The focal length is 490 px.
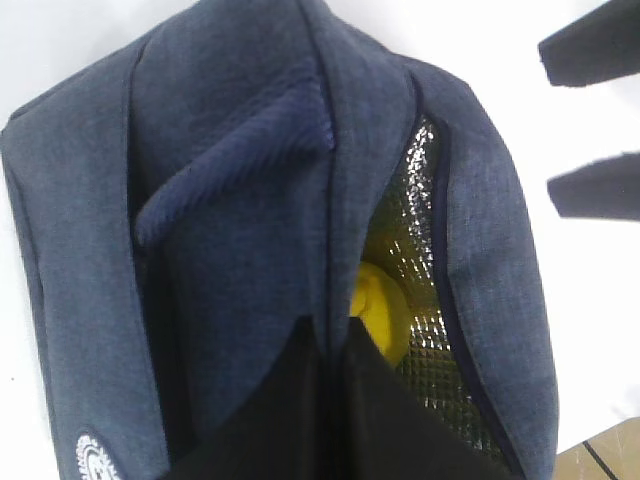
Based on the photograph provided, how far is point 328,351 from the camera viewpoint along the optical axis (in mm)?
99

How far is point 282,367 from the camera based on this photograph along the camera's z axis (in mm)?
94

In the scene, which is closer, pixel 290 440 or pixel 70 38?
pixel 290 440

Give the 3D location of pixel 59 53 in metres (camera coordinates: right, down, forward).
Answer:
(-0.126, -0.083, 0.237)

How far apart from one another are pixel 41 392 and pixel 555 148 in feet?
1.07

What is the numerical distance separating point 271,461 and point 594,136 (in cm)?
34.0

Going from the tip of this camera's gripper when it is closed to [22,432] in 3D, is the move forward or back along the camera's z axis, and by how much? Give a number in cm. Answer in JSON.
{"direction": "forward", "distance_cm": 10.9}

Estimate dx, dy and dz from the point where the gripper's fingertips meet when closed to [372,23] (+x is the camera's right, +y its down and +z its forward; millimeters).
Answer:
(27, -151, 169)

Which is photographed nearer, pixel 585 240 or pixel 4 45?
pixel 4 45

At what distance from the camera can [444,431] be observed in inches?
2.88

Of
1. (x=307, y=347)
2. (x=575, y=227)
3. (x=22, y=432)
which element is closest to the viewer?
(x=307, y=347)

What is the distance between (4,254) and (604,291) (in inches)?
13.82

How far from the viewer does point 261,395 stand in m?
0.08

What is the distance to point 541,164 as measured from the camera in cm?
32.0

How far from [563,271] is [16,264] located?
31.2 cm

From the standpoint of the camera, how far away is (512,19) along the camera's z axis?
315 millimetres

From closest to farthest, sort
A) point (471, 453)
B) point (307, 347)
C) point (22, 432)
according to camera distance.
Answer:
point (471, 453), point (307, 347), point (22, 432)

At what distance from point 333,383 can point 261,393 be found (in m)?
0.02

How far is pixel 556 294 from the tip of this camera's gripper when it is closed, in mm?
249

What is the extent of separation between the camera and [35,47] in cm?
23.4

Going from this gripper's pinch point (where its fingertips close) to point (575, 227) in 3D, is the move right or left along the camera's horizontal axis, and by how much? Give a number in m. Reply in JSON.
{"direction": "right", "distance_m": 0.164}

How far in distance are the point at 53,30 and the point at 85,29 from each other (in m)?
0.01

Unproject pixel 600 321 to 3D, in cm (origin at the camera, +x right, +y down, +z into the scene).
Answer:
(18.4, 6.3, 32.9)

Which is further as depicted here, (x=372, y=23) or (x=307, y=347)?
(x=372, y=23)

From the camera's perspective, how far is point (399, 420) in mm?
75

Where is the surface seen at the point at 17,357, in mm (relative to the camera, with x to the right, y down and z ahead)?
(-141, 61, 229)

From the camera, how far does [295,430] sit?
0.07 meters
